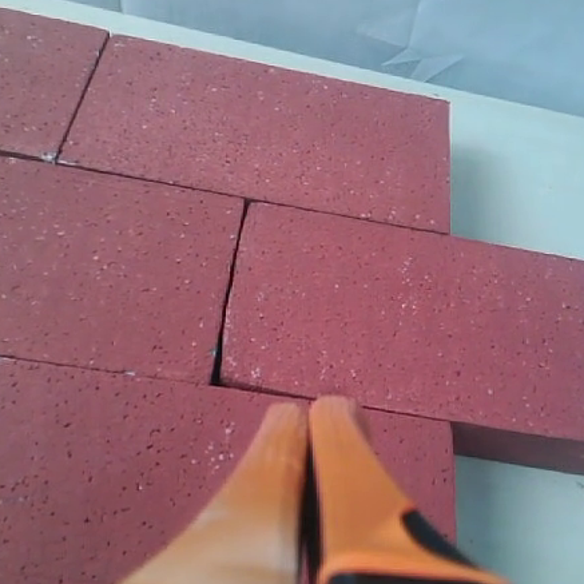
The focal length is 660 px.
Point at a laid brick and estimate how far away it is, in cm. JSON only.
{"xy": [185, 116], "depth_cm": 41.4}
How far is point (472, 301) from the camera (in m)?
0.38
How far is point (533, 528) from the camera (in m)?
0.37
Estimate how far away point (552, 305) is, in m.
0.39
